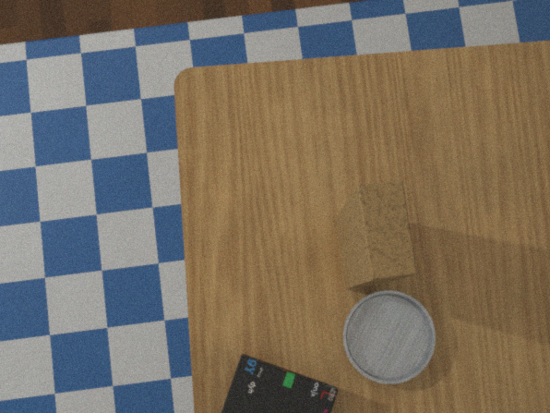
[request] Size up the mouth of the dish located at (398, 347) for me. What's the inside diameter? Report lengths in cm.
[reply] 5.7
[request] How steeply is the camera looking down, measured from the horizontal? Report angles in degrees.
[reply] 81
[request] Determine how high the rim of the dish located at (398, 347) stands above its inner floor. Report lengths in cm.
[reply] 0.7
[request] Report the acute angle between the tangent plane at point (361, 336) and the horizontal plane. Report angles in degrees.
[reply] 0
